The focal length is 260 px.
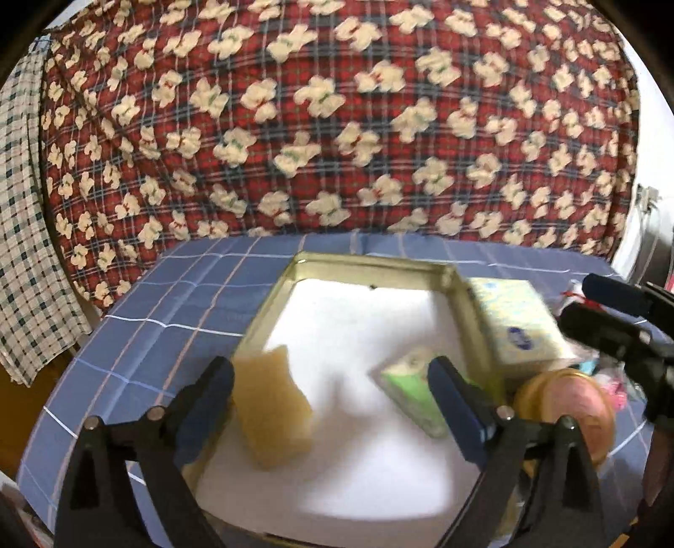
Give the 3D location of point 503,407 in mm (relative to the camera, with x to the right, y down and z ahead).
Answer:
(61, 42, 68)

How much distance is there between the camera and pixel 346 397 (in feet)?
0.643

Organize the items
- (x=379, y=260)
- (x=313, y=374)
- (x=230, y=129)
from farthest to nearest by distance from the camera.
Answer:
1. (x=230, y=129)
2. (x=379, y=260)
3. (x=313, y=374)

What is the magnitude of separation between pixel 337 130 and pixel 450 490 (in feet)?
1.509

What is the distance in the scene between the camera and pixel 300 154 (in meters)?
0.381

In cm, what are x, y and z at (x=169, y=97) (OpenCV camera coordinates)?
(-28.8, -34.3, 29.8)

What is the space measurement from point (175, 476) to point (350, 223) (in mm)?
462

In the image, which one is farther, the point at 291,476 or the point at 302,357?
the point at 302,357

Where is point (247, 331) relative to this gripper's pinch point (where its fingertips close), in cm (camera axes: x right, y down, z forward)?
(-6.7, 0.1, 6.9)

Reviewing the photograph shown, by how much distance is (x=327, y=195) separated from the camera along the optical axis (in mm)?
429

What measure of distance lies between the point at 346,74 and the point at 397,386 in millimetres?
421

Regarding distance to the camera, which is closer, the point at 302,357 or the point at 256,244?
the point at 302,357

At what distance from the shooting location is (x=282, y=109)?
1.086 ft

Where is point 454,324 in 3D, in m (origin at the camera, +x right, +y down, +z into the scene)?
(0.138, 0.040, 0.260)

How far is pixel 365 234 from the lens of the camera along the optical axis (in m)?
0.477

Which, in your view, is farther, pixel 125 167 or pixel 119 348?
pixel 125 167

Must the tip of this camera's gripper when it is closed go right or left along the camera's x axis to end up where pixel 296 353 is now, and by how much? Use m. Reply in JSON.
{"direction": "left", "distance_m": 0.031}

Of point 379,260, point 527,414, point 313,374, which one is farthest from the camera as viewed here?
point 379,260

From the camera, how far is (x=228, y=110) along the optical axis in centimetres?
32.8

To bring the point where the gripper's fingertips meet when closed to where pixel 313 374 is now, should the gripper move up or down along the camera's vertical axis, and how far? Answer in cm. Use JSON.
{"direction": "down", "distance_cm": 4.1}

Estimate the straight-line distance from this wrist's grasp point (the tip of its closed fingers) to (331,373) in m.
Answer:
0.095

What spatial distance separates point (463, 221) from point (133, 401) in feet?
1.951

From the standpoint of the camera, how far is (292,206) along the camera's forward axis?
1.463ft

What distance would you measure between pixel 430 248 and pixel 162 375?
0.443 m

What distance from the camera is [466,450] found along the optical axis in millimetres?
67

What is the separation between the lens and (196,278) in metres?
0.362

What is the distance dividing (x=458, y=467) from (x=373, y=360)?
124mm
